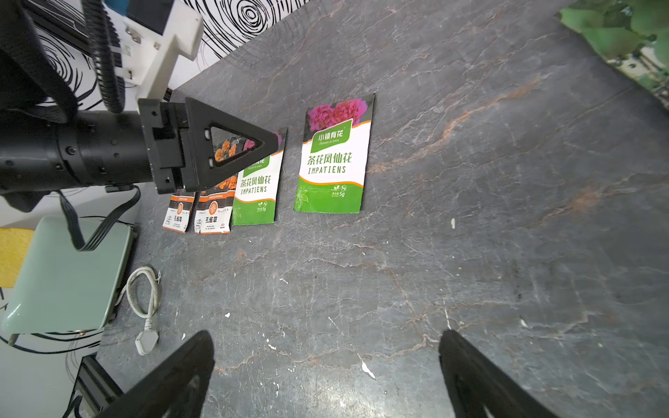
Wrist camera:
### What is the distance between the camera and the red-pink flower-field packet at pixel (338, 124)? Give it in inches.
Somewhere near 12.3 in.

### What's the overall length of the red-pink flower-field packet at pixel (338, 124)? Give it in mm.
It's 144 mm long.

